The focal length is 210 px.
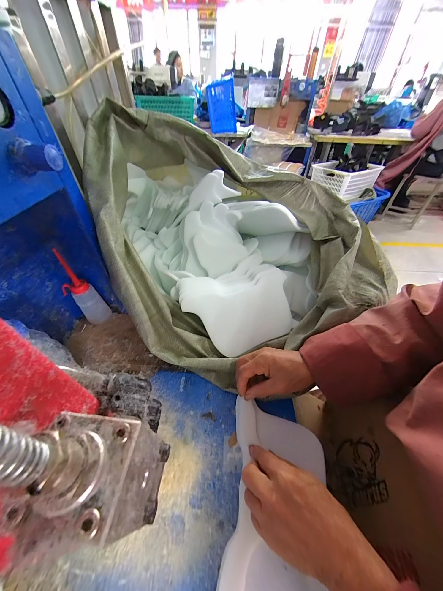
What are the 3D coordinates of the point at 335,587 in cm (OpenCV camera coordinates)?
(10.5, 26.8, 19.5)

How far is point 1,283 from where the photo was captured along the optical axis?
1.112 ft

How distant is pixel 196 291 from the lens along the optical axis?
432 millimetres

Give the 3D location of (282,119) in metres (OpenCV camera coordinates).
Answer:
(0.618, -1.774, 2.140)

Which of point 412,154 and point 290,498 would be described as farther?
point 412,154

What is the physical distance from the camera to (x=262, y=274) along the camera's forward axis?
0.494 metres

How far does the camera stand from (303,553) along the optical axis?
8.40 inches

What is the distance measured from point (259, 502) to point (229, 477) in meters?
0.078

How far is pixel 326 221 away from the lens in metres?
0.550

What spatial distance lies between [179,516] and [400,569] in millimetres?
274

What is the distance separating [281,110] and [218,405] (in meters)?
2.722

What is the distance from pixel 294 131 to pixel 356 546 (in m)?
2.918

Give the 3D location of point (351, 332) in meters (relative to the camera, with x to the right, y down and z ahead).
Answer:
(0.197, 0.056, 0.322)

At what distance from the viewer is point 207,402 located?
1.265 feet

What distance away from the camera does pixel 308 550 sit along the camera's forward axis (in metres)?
0.213

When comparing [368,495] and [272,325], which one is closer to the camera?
[368,495]

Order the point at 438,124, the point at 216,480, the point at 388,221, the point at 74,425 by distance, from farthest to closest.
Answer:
the point at 388,221 → the point at 438,124 → the point at 216,480 → the point at 74,425

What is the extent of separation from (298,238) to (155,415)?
56.2 centimetres

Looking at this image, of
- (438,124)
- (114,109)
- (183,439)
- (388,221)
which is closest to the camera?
(183,439)

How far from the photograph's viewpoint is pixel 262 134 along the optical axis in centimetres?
210.7

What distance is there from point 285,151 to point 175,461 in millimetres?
2529

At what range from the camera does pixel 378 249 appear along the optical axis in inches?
18.51
